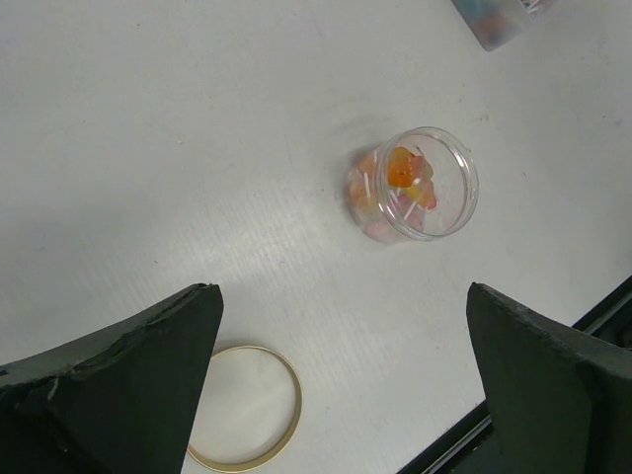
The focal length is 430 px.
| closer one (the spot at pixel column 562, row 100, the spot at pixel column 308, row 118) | spot at pixel column 308, row 118 |
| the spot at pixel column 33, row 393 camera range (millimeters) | 65 |
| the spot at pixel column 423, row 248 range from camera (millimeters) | 366 |
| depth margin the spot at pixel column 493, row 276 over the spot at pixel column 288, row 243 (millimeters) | 71 |
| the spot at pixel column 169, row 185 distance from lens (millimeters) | 294 |
